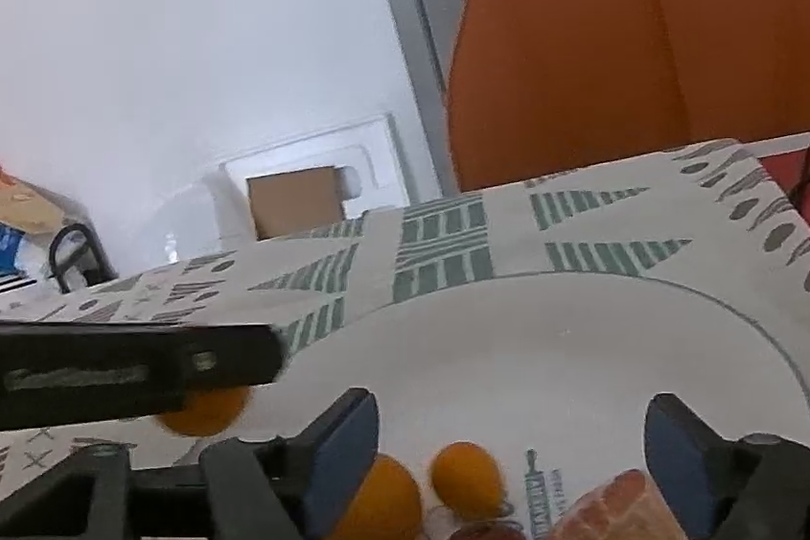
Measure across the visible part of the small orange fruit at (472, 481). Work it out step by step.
Real size ≈ 2.2 cm
Endpoints: (431, 488), (502, 476)
Apparent size = √((502 - 431)² + (488 - 476)²) = 72 px
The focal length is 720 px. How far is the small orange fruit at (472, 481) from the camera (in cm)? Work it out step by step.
Depth = focal length × real size / apparent size = 720 × 2.2 / 72 = 22.0 cm
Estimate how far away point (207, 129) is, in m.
1.710
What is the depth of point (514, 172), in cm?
67.9
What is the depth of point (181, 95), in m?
1.675
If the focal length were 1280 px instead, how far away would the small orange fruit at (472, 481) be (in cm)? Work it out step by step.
Depth = focal length × real size / apparent size = 1280 × 2.2 / 72 = 39.1 cm
